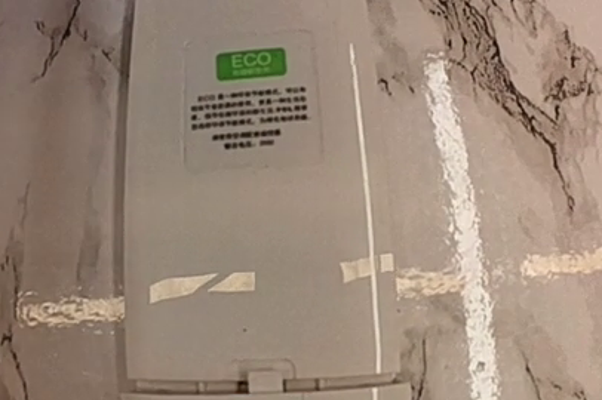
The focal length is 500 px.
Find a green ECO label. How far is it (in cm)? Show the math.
Location: (263, 61)
Endpoints: (217, 67), (285, 61)
Apparent size = √((285 − 217)² + (67 − 61)²) = 68 px
True size ≈ 1.5 cm
Depth = focal length × true size / apparent size = 500 × 1.5 / 68 = 11.0 cm
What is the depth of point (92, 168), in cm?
12.0
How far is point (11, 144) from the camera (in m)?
0.12
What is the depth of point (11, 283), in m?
0.12
